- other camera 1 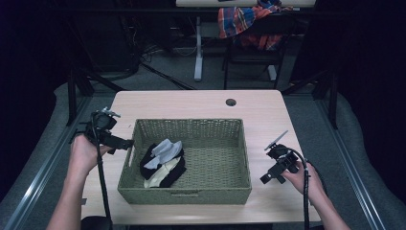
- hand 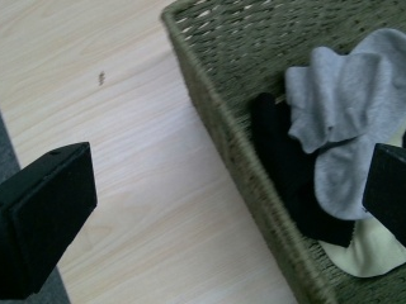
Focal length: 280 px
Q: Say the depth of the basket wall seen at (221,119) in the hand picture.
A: ~15.6 centimeters.
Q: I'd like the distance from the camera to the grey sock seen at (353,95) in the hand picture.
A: ~21.0 centimeters.
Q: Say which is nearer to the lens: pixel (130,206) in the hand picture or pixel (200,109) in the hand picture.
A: Pixel (200,109) in the hand picture.
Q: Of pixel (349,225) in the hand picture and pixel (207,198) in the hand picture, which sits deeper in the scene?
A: Pixel (207,198) in the hand picture.
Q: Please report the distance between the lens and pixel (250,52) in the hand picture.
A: ~25.1 centimeters.
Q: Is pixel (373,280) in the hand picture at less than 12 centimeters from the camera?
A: No.
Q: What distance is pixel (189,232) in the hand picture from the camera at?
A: ~25.2 centimeters.
